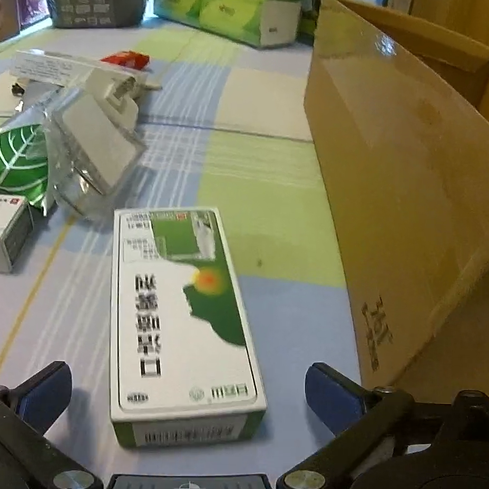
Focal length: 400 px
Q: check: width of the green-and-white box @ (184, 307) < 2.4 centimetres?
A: no
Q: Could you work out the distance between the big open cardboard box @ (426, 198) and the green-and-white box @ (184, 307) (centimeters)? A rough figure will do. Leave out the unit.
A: 10
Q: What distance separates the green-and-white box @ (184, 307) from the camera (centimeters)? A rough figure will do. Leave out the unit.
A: 16
